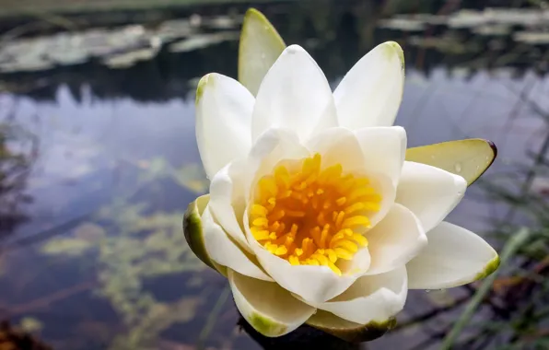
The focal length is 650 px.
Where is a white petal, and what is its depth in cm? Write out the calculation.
Position in the image: (300, 274)
Edge pixels: (248, 241), (340, 293)
Apparent size = sqrt((340 - 248)^2 + (293 - 241)^2) = 106 px
Physical size ≈ 3.4 cm
Depth = focal length * physical size / apparent size = 650 * 3.4 / 106 = 20.8 cm
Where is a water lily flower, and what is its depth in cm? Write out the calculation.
Position in the image: (323, 198)
Edge pixels: (210, 74), (409, 286)
Apparent size = sqrt((409 - 210)^2 + (286 - 74)^2) = 291 px
Physical size ≈ 10.5 cm
Depth = focal length * physical size / apparent size = 650 * 10.5 / 291 = 23.5 cm
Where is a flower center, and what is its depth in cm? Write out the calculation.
Position in the image: (312, 213)
Edge pixels: (250, 213), (378, 210)
Apparent size = sqrt((378 - 250)^2 + (213 - 210)^2) = 128 px
Physical size ≈ 4.7 cm
Depth = focal length * physical size / apparent size = 650 * 4.7 / 128 = 23.9 cm
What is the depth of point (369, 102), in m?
0.24
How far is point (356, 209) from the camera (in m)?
0.23
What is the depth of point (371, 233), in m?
0.24
